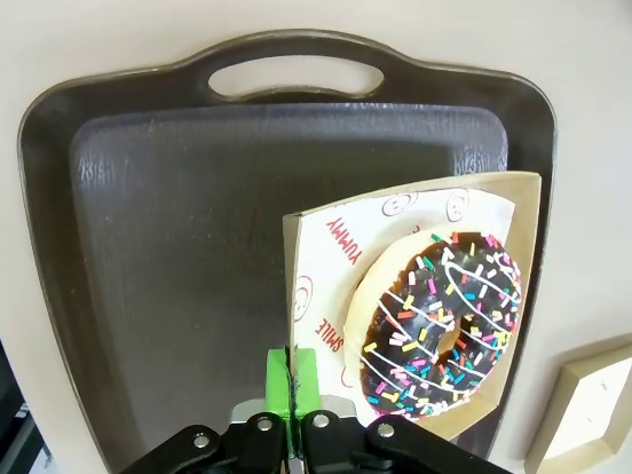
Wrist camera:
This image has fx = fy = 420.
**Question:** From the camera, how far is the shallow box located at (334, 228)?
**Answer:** 14.4 centimetres.

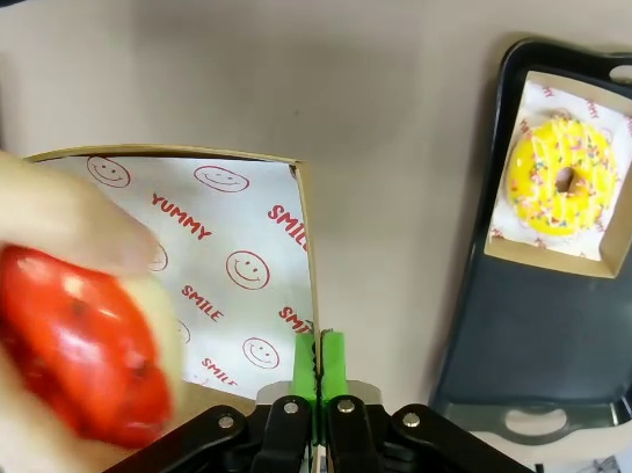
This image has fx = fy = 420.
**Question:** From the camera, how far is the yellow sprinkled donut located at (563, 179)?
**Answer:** 27.9 centimetres.

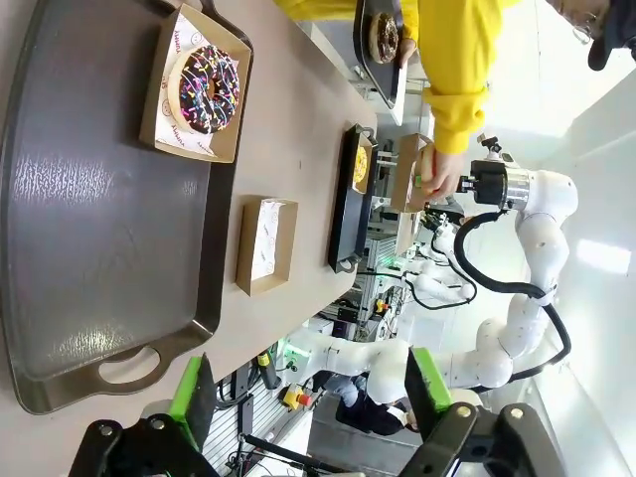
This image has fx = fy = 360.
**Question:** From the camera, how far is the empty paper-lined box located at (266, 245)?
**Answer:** 59.5 centimetres.

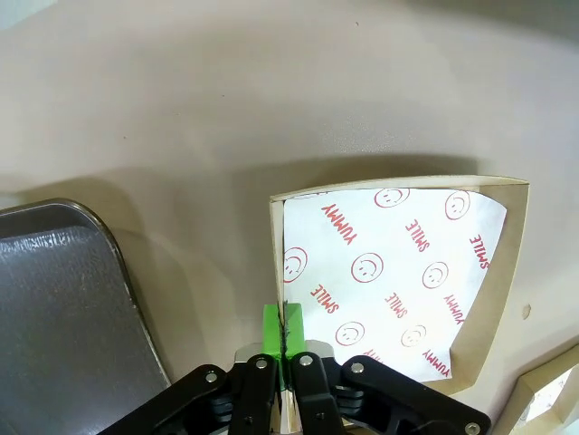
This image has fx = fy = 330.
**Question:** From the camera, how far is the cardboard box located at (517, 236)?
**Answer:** 14.5 centimetres.

